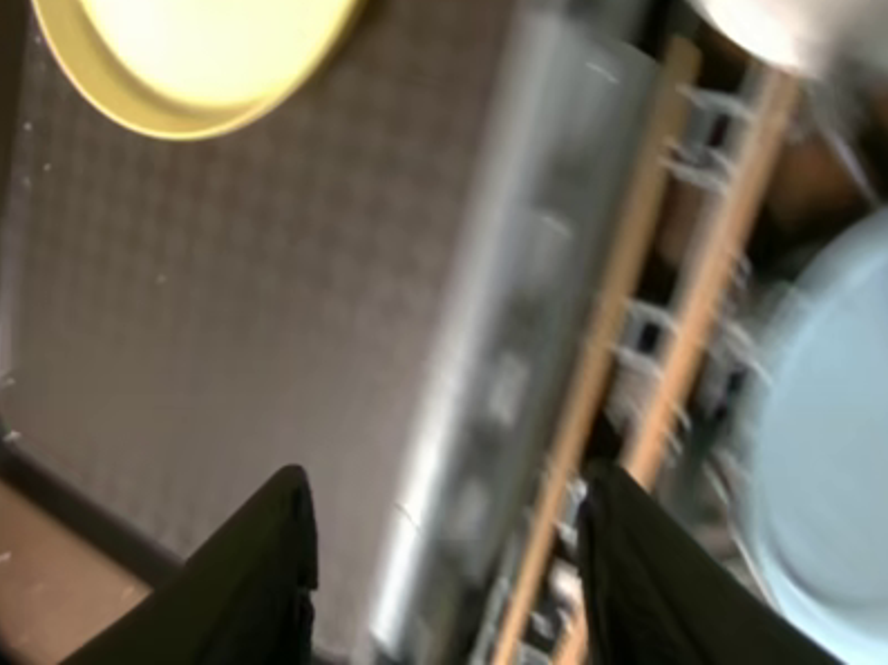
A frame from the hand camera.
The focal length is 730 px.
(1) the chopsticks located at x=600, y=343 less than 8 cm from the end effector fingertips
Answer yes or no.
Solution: No
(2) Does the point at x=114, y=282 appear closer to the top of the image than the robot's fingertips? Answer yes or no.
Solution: Yes
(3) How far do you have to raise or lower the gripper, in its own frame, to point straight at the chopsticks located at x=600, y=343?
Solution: 5.0 cm down
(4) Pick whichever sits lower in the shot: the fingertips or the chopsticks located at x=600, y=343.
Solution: The fingertips
